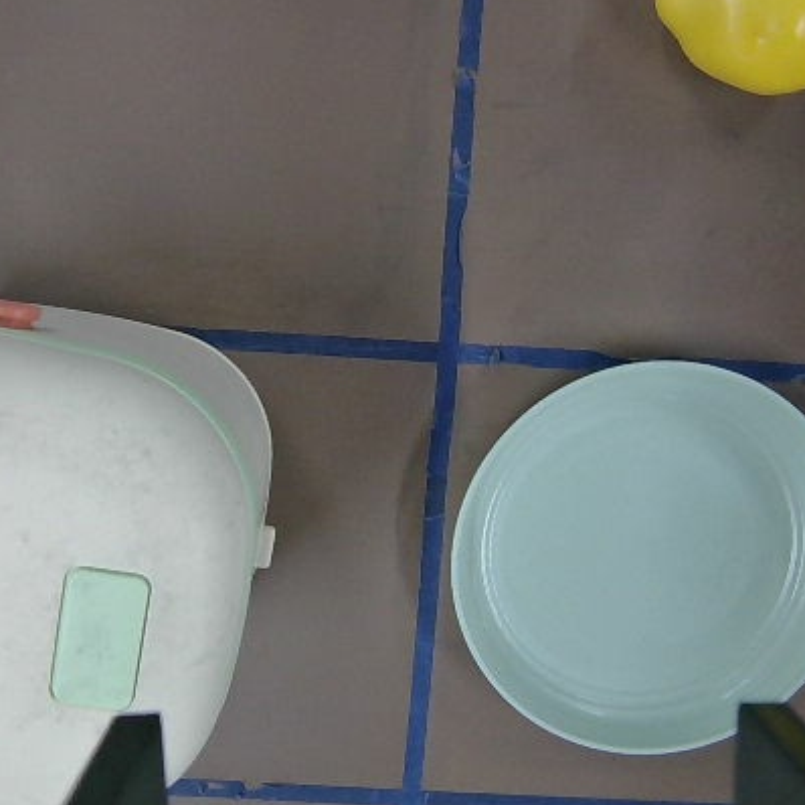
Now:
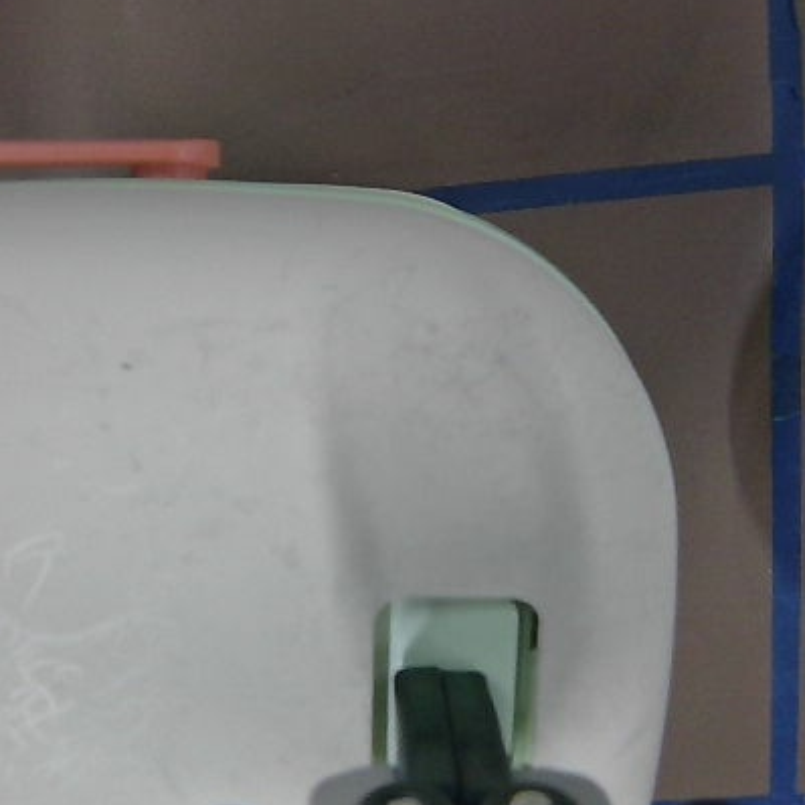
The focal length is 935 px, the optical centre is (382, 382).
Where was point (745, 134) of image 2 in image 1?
[423, 327]
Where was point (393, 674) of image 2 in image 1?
[70, 605]
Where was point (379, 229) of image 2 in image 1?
[100, 379]
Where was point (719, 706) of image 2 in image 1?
[371, 718]
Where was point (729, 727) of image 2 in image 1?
[377, 734]
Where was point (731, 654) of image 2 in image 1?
[383, 680]
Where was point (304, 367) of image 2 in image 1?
[47, 442]
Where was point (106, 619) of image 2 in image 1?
out of view
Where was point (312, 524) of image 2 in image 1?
[39, 521]
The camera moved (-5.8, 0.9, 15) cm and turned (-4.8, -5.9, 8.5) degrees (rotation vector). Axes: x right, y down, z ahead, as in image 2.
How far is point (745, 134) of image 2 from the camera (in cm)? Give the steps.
Match in image 1: (423, 327)
Lens distortion: small
Without the rotation = (423, 327) rotated by (4.8, 5.9, -8.5) degrees = (506, 234)
Parallax in x = 506 - 745 = -239 px
Pixels from centre = 506 - 382 = 124 px
Depth = (focal length × move right - pixels from centre × move ahead) / parallax = (935 × (-5.8) - 124 × 15) / (-239) = (-5423 - 1860) / (-239) = -7283 / (-239) = 30.5 cm
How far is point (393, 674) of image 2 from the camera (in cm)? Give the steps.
Match in image 1: (70, 605)
Lens distortion: small
Without the rotation = (70, 605) rotated by (4.8, 5.9, -8.5) degrees = (207, 554)
Parallax in x = 207 - 393 = -186 px
Pixels from centre = 207 - 382 = -175 px
Depth = (focal length × move right - pixels from centre × move ahead) / parallax = (935 × (-5.8) - (-175) × 15) / (-186) = (-5423 - (-2625)) / (-186) = -2798 / (-186) = 15.0 cm
